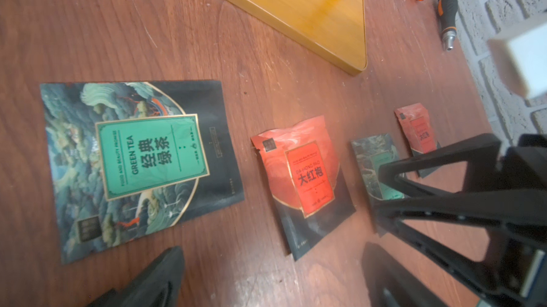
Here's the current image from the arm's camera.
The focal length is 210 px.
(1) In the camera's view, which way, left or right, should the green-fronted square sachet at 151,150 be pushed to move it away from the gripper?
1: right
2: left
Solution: 2
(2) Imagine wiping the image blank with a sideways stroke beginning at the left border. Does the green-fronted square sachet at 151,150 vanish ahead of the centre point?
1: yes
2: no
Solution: 1
